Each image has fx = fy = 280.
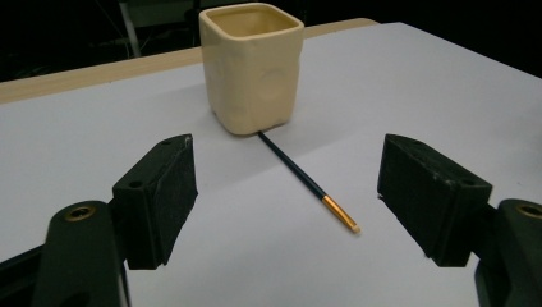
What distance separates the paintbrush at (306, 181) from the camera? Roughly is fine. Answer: 26 cm
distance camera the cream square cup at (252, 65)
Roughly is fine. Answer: 25 cm
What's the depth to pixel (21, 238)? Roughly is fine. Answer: 21 cm
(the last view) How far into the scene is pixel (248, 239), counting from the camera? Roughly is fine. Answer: 22 cm
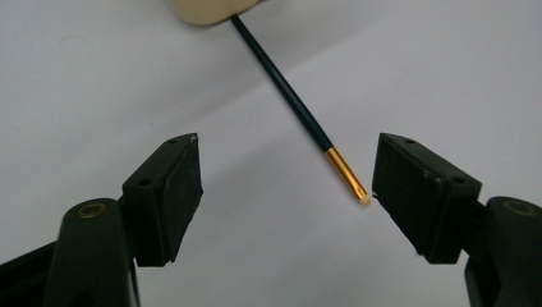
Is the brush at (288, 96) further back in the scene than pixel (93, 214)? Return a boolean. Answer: true
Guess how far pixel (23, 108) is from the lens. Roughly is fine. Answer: 17 cm
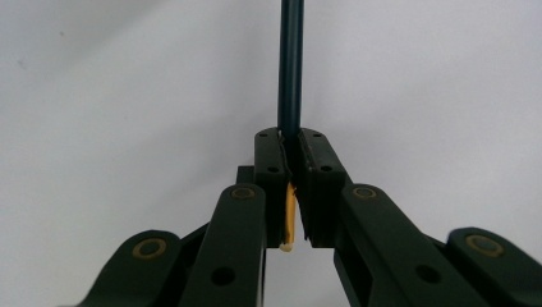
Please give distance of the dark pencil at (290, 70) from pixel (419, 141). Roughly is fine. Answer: 9 cm
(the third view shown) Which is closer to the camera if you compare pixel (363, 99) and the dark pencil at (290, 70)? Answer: the dark pencil at (290, 70)
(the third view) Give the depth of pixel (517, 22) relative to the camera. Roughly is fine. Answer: 13 cm
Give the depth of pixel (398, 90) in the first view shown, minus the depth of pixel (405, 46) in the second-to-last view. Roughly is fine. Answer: 21 cm
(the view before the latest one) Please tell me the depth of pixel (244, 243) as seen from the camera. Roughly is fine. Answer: 16 cm
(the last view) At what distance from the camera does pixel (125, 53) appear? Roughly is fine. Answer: 12 cm
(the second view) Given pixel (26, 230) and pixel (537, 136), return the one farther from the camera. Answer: pixel (537, 136)
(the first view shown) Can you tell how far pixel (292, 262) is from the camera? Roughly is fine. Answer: 21 cm
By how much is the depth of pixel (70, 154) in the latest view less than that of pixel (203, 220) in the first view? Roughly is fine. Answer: 11 cm
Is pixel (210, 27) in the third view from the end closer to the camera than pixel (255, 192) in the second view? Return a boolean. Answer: false
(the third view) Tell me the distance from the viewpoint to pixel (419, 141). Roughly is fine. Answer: 14 cm
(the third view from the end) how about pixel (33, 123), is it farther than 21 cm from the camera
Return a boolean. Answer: true
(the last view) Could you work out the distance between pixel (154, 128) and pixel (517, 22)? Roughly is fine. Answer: 17 cm
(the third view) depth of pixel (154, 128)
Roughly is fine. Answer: 12 cm
